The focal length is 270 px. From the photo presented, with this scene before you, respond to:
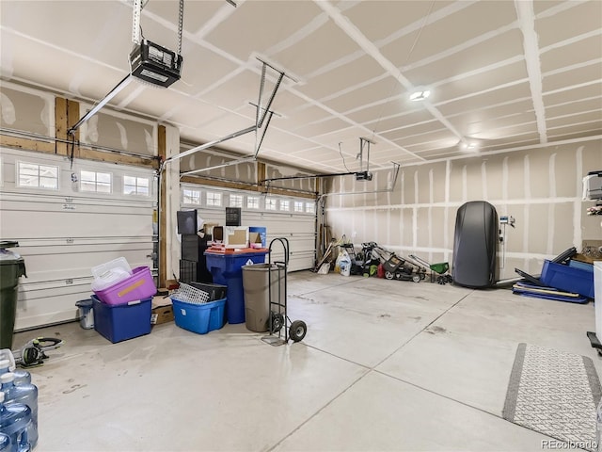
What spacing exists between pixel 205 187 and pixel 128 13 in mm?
3938

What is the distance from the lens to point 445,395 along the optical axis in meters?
2.15

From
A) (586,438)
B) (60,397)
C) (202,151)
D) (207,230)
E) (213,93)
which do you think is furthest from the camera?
(202,151)

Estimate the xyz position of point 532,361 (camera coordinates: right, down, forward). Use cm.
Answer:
(229, 133, 269)

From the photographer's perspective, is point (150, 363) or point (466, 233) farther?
point (466, 233)

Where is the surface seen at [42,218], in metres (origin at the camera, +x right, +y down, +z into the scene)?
(-3.40, -0.09, 3.59)

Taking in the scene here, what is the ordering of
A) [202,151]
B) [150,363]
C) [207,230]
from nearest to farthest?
[150,363] → [207,230] → [202,151]

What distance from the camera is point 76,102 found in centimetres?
387

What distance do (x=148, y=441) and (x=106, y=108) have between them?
4.40 meters

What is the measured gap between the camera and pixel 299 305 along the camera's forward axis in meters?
4.60

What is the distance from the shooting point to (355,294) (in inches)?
215

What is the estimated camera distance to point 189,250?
4.39m

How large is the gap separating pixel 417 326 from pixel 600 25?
349 centimetres

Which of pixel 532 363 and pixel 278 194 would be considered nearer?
pixel 532 363

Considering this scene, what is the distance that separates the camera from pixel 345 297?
205 inches

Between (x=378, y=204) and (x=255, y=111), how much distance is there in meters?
5.09

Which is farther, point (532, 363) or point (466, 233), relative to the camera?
point (466, 233)

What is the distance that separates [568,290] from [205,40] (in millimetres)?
6923

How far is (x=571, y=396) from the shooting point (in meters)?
2.12

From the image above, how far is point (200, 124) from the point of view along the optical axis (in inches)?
188

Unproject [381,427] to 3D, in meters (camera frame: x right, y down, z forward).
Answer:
(0.53, 1.32, 1.79)

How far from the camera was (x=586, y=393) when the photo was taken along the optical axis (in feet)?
7.09

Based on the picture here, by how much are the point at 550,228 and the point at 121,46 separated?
25.4ft
